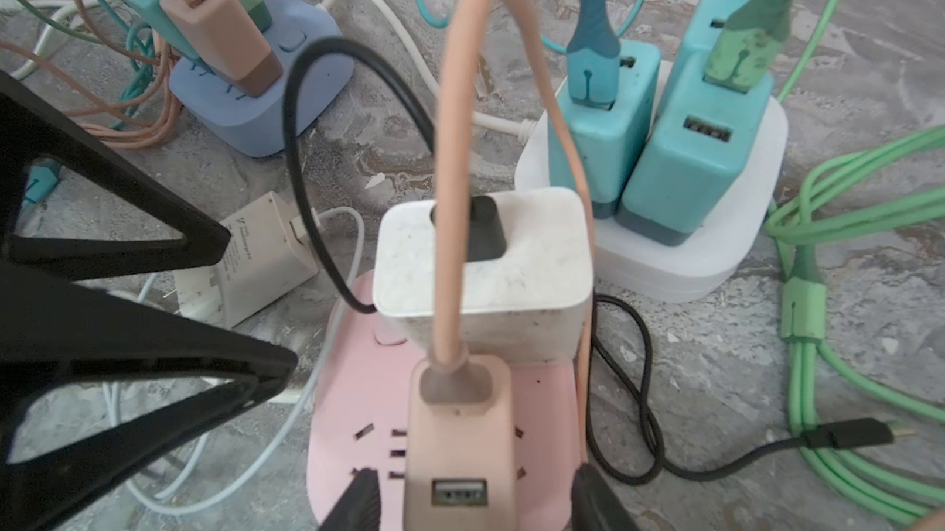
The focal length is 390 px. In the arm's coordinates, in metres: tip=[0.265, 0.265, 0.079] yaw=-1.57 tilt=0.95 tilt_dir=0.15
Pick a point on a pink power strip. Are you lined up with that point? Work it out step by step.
Pink power strip: pixel (360, 421)
Going straight down, the gripper lands at: (462, 487)
Error right in the image ≈ -0.046 m
Error up in the image ≈ 0.019 m
Image right, in the arm's axes = (cos(yaw), sin(yaw)) = (cos(-1.57), sin(-1.57)) = (0.001, -1.000)
Image up, in the arm's axes = (-sin(yaw), cos(yaw)) = (1.000, 0.001)
Move = error right * image right + error up * image up = -0.046 * (0.001, -1.000) + 0.019 * (1.000, 0.001) = (0.019, 0.046) m
Target = tip + move = (0.265, 0.265) + (0.019, 0.046) = (0.284, 0.311) m
Distance to move = sqrt(0.019^2 + 0.046^2) = 0.050 m
Lined up (within 0.02 m)? 0.050 >= 0.02, so no
